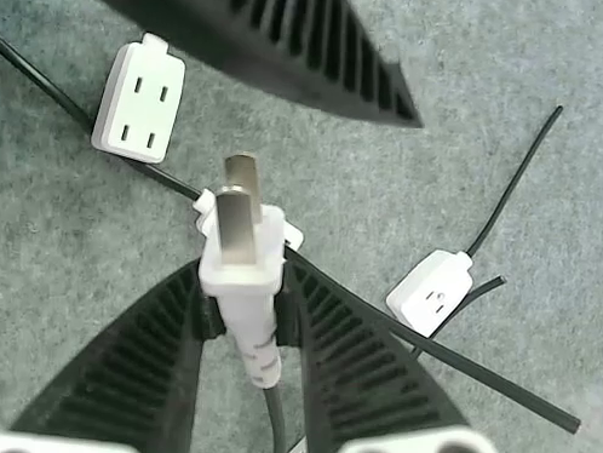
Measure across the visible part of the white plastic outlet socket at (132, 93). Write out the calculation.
True span ≈ 3.2 cm
Edges: (106, 86), (178, 107)
Span in the image = sqrt((178 - 106)^2 + (107 - 86)^2) = 75 px
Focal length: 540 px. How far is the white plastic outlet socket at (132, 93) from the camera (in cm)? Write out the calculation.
Distance = focal length * true span / span in the image = 540 * 3.2 / 75 = 23.0 cm
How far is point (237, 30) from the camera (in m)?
0.067
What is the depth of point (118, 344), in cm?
9.7
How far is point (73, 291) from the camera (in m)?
0.259
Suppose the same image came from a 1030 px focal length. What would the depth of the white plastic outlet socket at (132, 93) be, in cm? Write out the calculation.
Distance = focal length * true span / span in the image = 1030 * 3.2 / 75 = 43.9 cm
